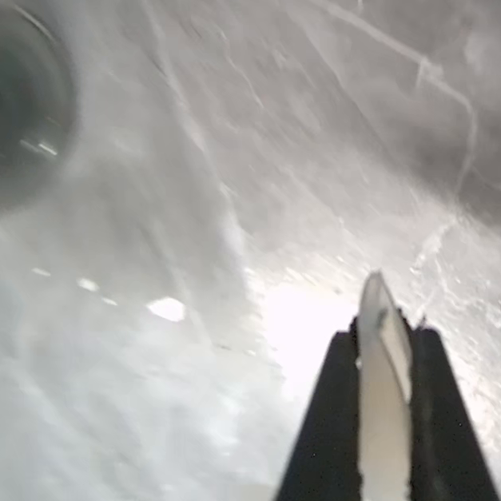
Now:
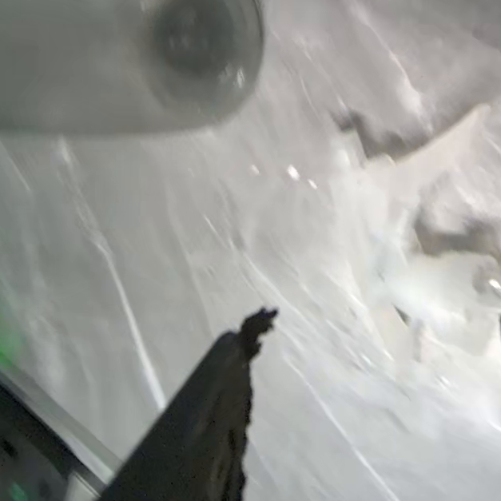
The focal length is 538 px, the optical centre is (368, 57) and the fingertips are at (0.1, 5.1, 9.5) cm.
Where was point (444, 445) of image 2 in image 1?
out of view
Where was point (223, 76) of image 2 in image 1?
[15, 165]
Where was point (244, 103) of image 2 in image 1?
[39, 196]
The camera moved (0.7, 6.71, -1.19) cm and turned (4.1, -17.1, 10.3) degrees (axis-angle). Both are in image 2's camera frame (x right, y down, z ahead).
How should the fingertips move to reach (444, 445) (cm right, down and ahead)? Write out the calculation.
Same point in image 1: out of view, so can't triangulate
Depth ≈ 21.4 cm
Right of the camera ≈ 3.0 cm
Down from the camera ≈ 14.5 cm
Offset = (right, down, depth) − fingertips = (3.0, 14.5, 21.4) − (0.1, 5.1, 9.5) = (2.9, 9.4, 11.9) cm
Between the fingers? no
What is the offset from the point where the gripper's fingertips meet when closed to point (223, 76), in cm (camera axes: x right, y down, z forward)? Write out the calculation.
Same point in image 1: (15, 165)
Lens distortion: small
With the camera's turn undone = (15, 165) rotated by (-4.1, 17.1, -10.3) degrees = (231, 231)
Parallax in y = 231 − 76 = 155 px
Pixels from centre = 231 − 57 = 174 px
Depth = (focal length × move down − pixels from centre × move ahead) ÷ parallax = (538 × 6.71 − 174 × (-1.19)) ÷ 155 = (3609.98 − (-207.06)) ÷ 155 = 3817.04 ÷ 155 = 24.6 cm
Right of the camera = (x − centre x) × depth ÷ focal length = (223 − 368) × 24.6 ÷ 538 = -6.6 cm
Down from the camera = (y − centre y) × depth ÷ focal length = (76 − 57) × 24.6 ÷ 538 = 0.9 cm
Offset = (right, down, depth) − fingertips = (-6.6, 0.9, 24.6) − (0.1, 5.1, 9.5) = (-6.7, -4.2, 15.1) cm
Between the fingers? no
